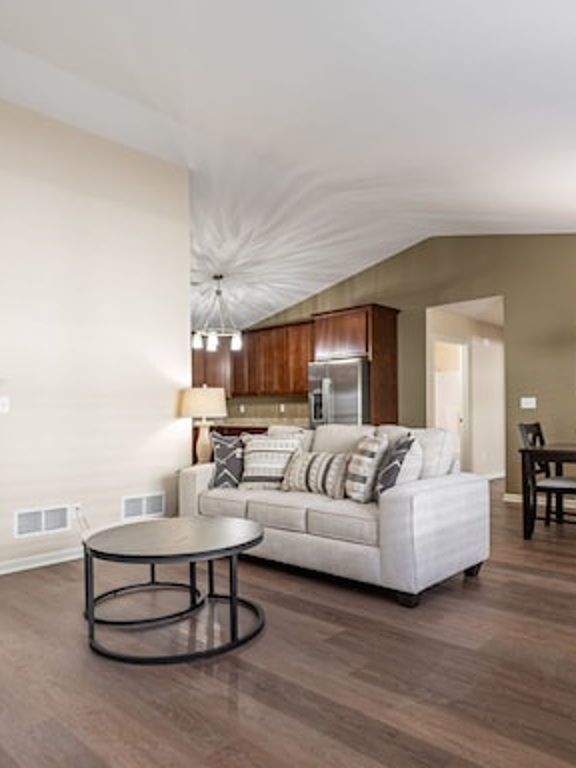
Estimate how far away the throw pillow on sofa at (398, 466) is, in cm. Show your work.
Edge pixels: (412, 433), (374, 500)
Real size ≈ 43.4 cm
Size in pixels = √((412 − 374)² + (500 − 433)²) = 77 px
Focal length ≈ 580 px
Depth = focal length × real size / size in pixels = 580 × 43.4 / 77 = 326.9 cm
